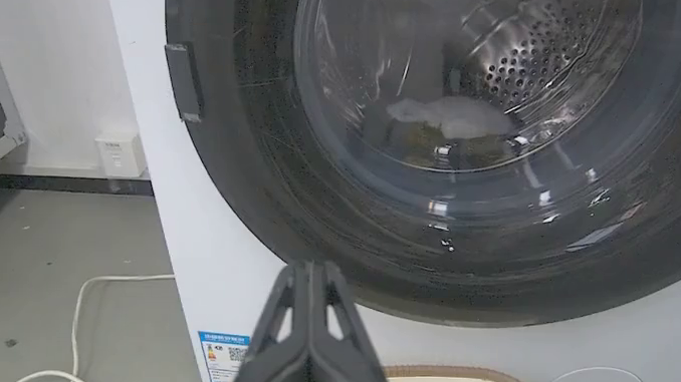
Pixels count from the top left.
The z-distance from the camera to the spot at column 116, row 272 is 932mm.
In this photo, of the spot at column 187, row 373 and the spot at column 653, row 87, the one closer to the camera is the spot at column 653, row 87.
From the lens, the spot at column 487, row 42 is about 426mm away.
